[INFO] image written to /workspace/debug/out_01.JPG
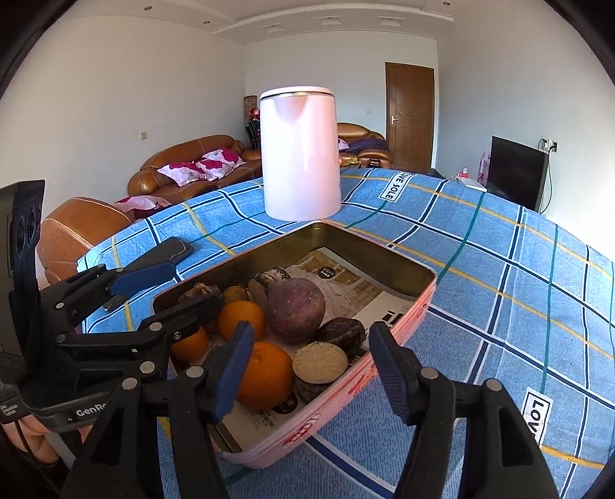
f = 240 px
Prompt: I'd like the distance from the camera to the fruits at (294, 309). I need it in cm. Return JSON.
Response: {"answer_cm": 15.8}

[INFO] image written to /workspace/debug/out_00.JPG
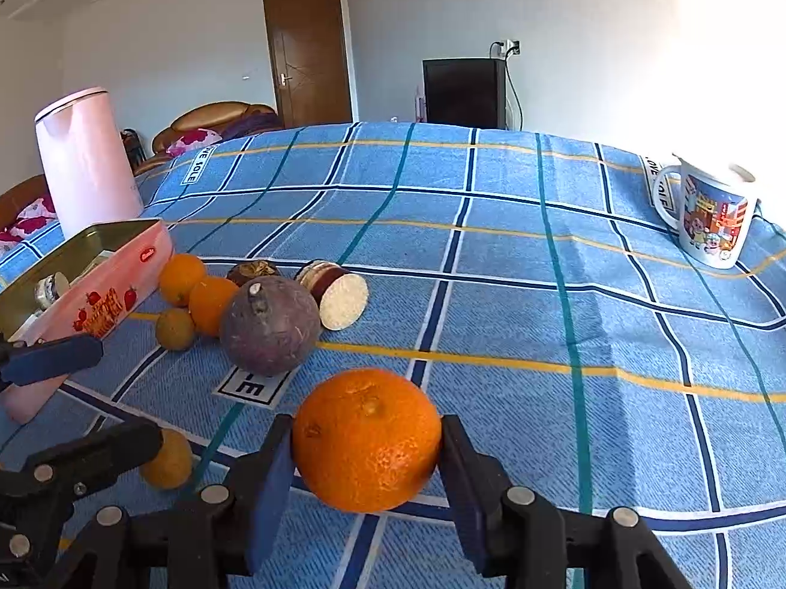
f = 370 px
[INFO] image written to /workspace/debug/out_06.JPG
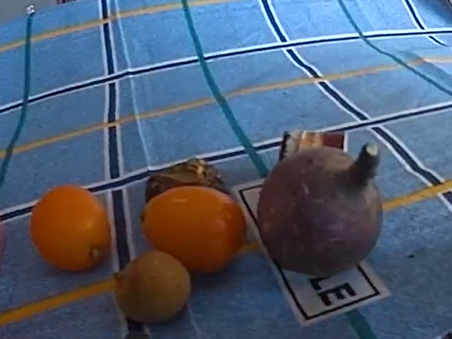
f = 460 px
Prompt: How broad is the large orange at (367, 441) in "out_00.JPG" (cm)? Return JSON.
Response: {"answer_cm": 4.4}

